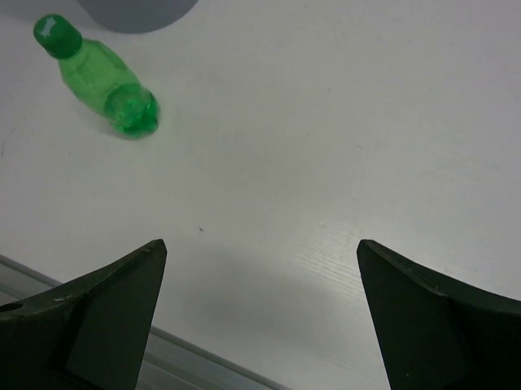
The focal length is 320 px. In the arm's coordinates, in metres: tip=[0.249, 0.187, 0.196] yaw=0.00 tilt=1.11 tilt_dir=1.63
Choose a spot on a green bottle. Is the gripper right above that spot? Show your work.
Green bottle: at (94, 73)
Where the gripper would land: (286, 268)
Gap right in the image ≈ -0.168 m
Gap up in the image ≈ 0.177 m
Image right, in the arm's axes = (cos(yaw), sin(yaw)) = (cos(0.00), sin(0.00)) = (1.000, 0.000)
Image up, in the arm's axes = (-sin(yaw), cos(yaw)) = (0.000, 1.000)
Move = gap right × image right + gap up × image up = -0.168 × (1.000, 0.000) + 0.177 × (0.000, 1.000) = (-0.168, 0.177) m
New position = tip + move = (0.249, 0.187) + (-0.168, 0.177) = (0.081, 0.364) m
Length of the move = √((-0.168)² + 0.177²) = 0.244 m
Lined up (within 0.02 m)? 0.244 ≥ 0.02, so no
